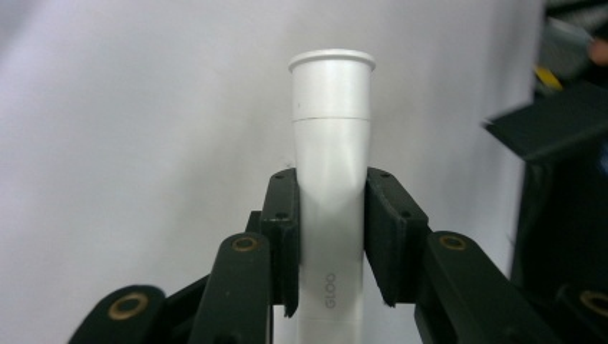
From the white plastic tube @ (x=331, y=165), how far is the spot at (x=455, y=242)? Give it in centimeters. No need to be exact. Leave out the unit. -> 3
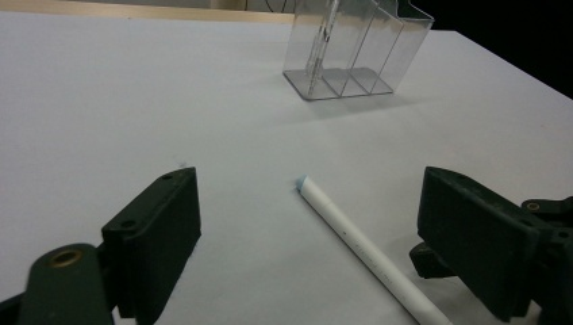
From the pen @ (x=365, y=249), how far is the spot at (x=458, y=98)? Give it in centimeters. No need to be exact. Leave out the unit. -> 30
